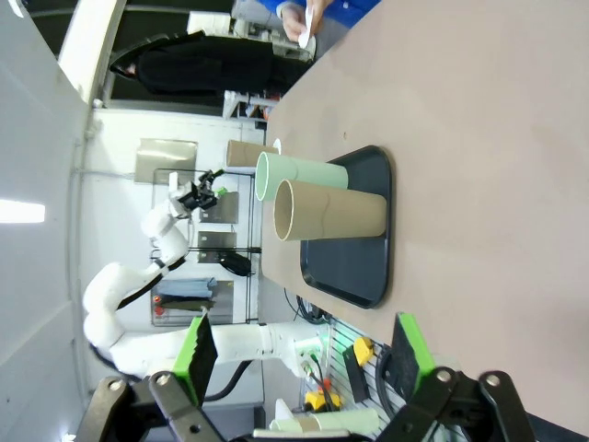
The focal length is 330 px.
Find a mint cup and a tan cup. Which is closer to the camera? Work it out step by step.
Mint cup: pixel (274, 168), depth ≈ 54.4 cm
Tan cup: pixel (309, 211), depth ≈ 43.1 cm
Comparison: 43.1 < 54.4
Answer: tan cup
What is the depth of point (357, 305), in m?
0.538
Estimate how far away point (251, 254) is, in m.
4.303
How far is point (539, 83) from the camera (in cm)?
24.3
